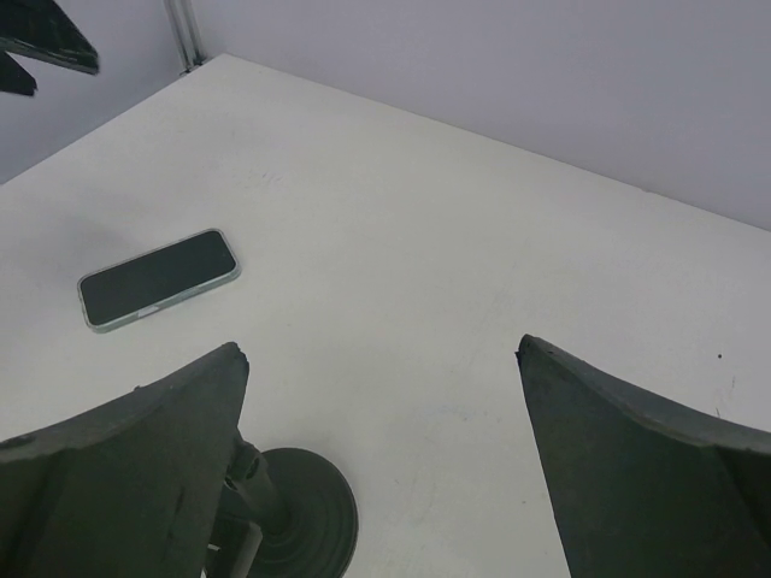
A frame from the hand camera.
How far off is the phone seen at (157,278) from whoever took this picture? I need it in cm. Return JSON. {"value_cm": 47.2}
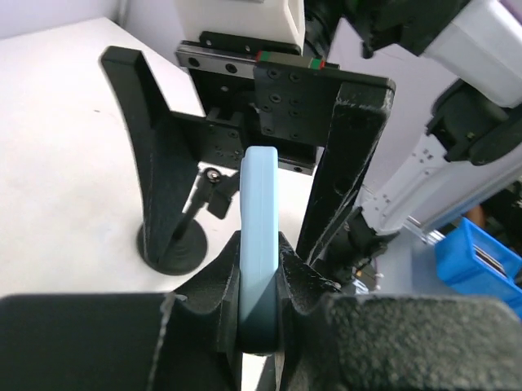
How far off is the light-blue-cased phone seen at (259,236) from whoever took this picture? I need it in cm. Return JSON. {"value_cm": 10.2}
